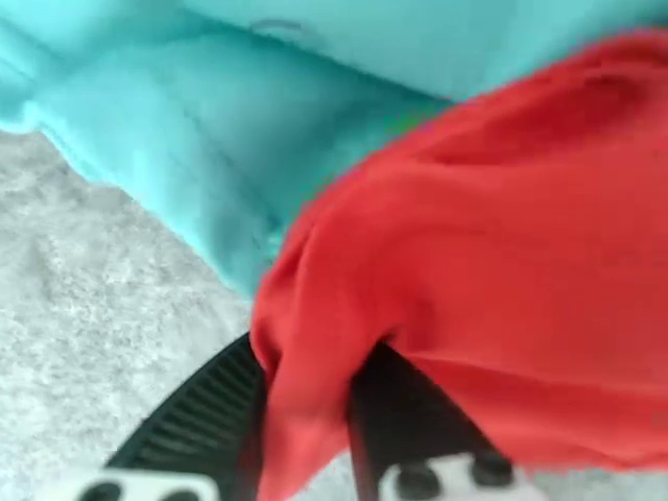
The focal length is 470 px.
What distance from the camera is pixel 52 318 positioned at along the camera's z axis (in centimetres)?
12.8

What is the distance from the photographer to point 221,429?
89 mm

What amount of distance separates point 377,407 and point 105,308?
0.256 feet

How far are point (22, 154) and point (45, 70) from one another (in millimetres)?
24

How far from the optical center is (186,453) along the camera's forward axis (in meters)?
0.08

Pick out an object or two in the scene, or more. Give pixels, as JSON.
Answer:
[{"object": "red shirt", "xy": [470, 282]}]

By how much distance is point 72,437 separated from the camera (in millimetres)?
153

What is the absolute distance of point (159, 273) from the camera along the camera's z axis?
122 mm

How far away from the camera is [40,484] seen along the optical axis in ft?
0.54

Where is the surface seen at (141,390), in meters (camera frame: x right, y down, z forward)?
(-0.058, 0.042, 0.143)

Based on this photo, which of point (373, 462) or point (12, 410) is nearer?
point (373, 462)

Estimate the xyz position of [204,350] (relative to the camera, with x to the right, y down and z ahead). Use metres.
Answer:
(-0.037, 0.028, 0.136)

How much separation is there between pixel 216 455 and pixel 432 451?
3.8cm

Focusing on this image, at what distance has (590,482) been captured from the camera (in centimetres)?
17.8

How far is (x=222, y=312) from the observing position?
5.09 inches

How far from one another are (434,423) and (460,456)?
0.034ft

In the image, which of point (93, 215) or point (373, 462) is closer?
point (373, 462)

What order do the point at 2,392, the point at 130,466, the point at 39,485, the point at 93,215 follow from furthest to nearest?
1. the point at 39,485
2. the point at 2,392
3. the point at 93,215
4. the point at 130,466
